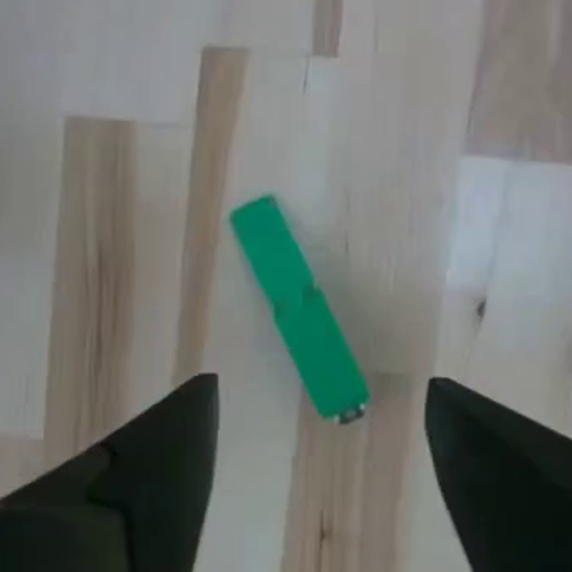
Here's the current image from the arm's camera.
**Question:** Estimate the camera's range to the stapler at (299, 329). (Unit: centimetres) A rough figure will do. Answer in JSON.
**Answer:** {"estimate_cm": 17}

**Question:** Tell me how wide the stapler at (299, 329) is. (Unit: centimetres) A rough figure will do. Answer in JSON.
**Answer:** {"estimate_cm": 2}

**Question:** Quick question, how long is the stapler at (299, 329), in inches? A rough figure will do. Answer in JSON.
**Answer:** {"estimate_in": 3}

